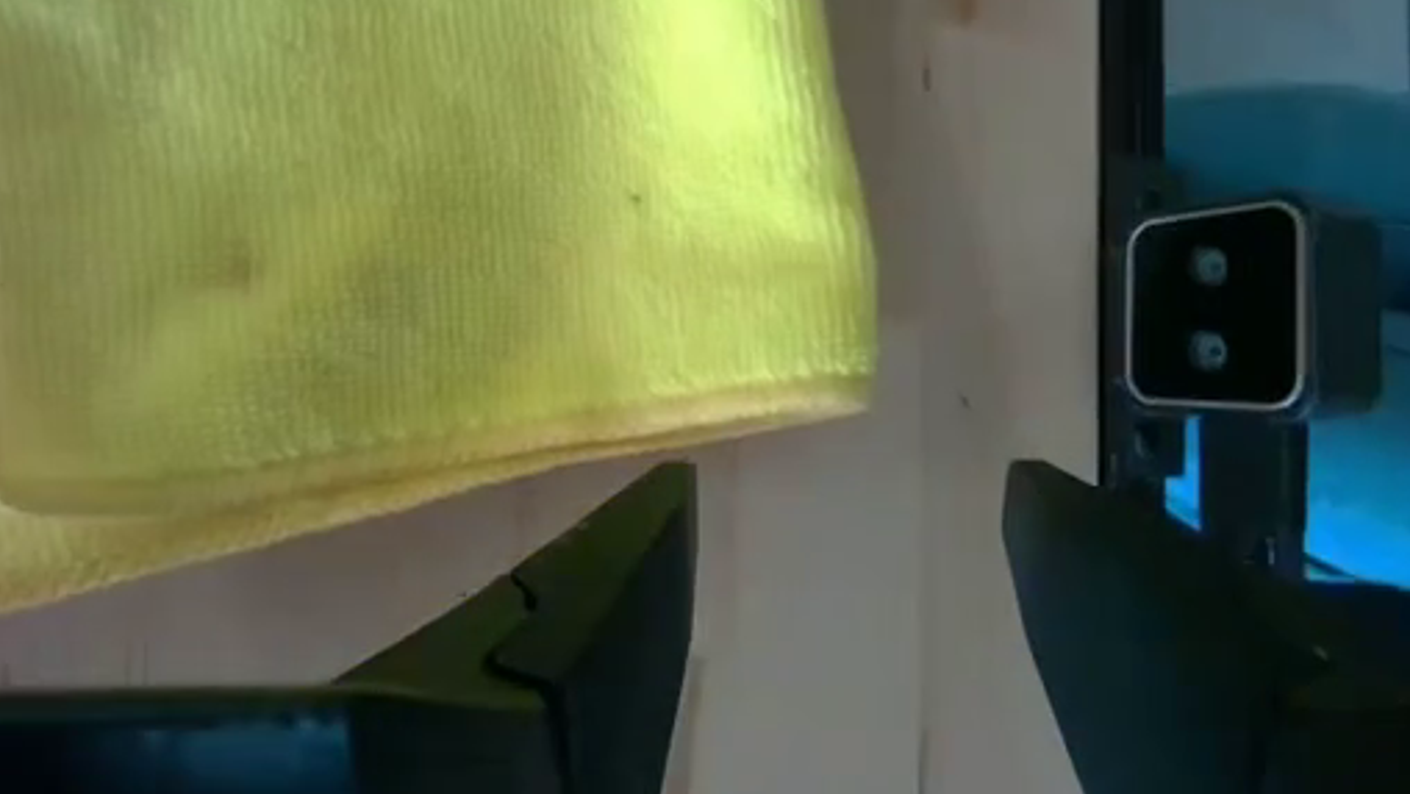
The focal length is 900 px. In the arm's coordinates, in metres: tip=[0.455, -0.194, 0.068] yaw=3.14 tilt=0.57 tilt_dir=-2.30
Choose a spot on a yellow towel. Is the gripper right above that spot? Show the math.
Yellow towel: pixel (378, 212)
Where the gripper would land: (695, 472)
Error right in the picture ≈ -0.057 m
Error up in the picture ≈ 0.045 m
Picture right, in the arm's axes = (cos(yaw), sin(yaw)) = (cos(3.14), sin(3.14)) = (-1.000, 0.002)
Picture up, in the arm's axes = (-sin(yaw), cos(yaw)) = (-0.002, -1.000)
Move = error right * picture right + error up * picture up = -0.057 * (-1.000, 0.002) + 0.045 * (-0.002, -1.000) = (0.057, -0.045) m
Goal = tip + move = (0.455, -0.194) + (0.057, -0.045) = (0.512, -0.239) m
Length of the move = sqrt(0.057^2 + (-0.045)^2) = 0.073 m
Lined up (within 0.02 m)? 0.073 >= 0.02, so no
